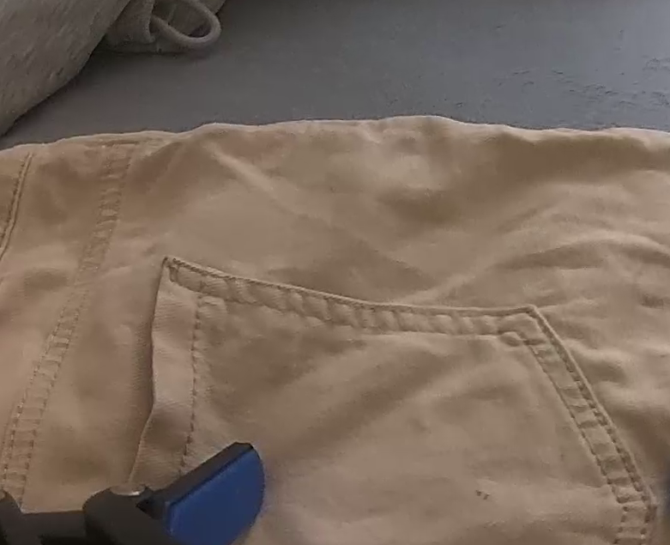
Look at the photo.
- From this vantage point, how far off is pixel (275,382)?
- roughly 0.160 meters
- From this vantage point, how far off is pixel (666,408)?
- roughly 0.143 meters
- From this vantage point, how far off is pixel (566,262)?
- roughly 0.179 meters
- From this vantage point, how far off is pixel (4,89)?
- roughly 0.279 meters
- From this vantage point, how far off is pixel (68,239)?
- roughly 0.204 meters
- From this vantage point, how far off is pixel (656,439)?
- roughly 0.139 meters
